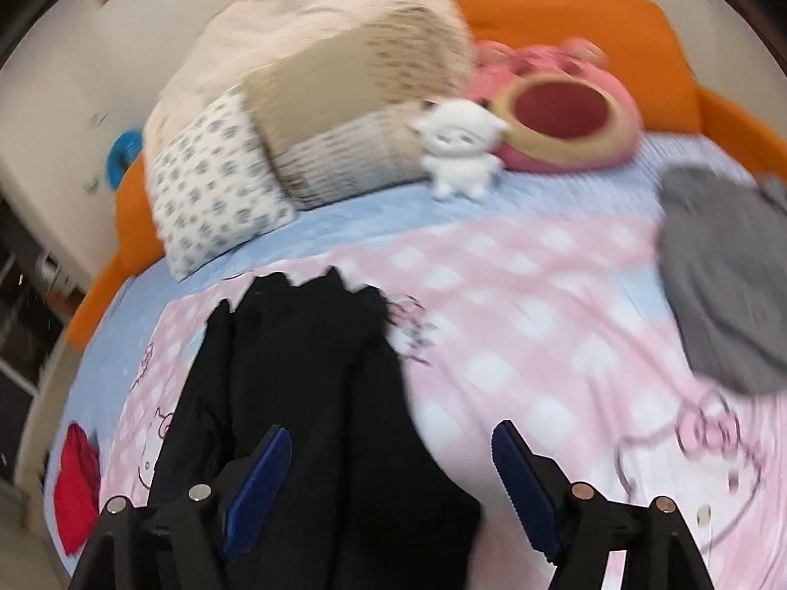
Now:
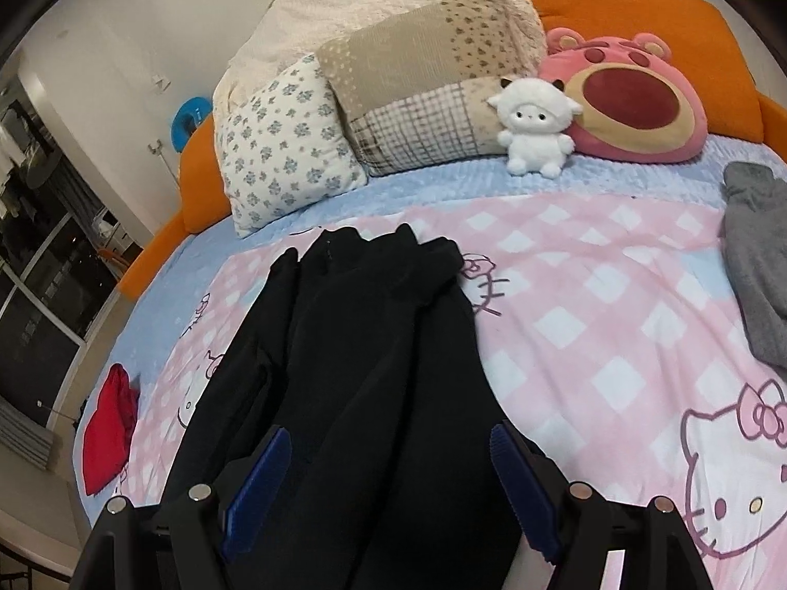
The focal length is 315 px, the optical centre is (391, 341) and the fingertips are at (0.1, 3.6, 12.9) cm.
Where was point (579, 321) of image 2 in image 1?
[508, 363]
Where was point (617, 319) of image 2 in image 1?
[546, 356]
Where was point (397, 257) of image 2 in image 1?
[325, 309]
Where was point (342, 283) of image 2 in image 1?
[274, 338]
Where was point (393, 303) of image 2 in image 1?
[324, 361]
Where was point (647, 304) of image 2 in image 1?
[577, 337]
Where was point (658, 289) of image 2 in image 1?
[589, 319]
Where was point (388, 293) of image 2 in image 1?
[318, 350]
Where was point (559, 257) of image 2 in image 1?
[486, 293]
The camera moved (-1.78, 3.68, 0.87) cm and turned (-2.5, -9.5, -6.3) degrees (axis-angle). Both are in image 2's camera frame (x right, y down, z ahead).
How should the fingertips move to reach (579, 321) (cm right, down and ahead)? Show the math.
Same point in image 1: (508, 363)
Lens distortion: too large to triangulate
Depth by eye ≈ 22.4 cm
Right of the camera ≈ 15.2 cm
Down from the camera ≈ -1.6 cm
Offset = (right, down, depth) - fingertips = (15.2, -1.6, 22.4) - (0.1, 3.6, 12.9) = (15.1, -5.2, 9.5) cm
Between the fingers? no
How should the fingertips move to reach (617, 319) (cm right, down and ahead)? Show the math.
Same point in image 1: (546, 356)
Lens distortion: too large to triangulate
Depth by eye ≈ 20.8 cm
Right of the camera ≈ 18.2 cm
Down from the camera ≈ -1.8 cm
Offset = (right, down, depth) - fingertips = (18.2, -1.8, 20.8) - (0.1, 3.6, 12.9) = (18.1, -5.4, 7.9) cm
Between the fingers? no
